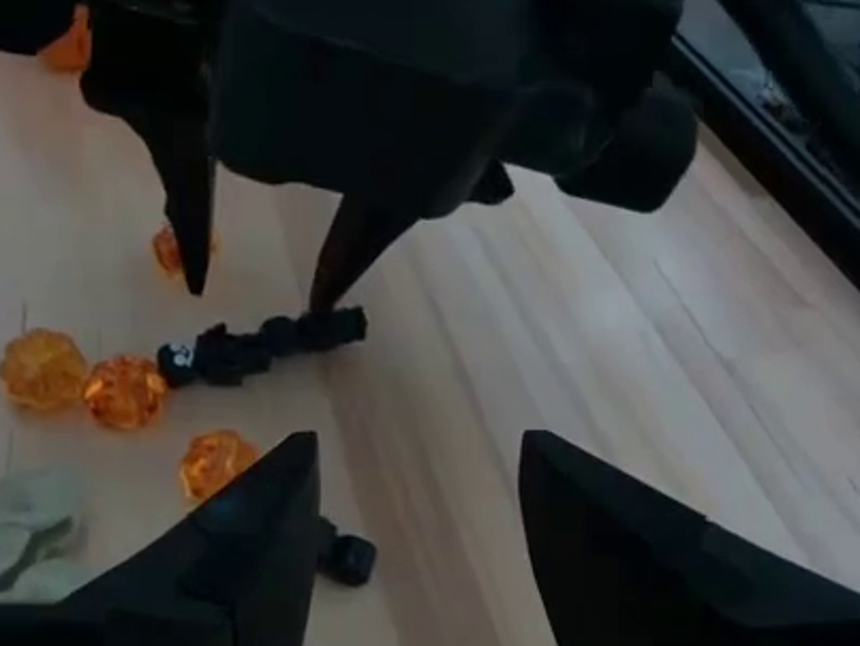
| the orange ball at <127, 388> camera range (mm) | 202 |
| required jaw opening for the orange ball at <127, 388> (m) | 0.022 |
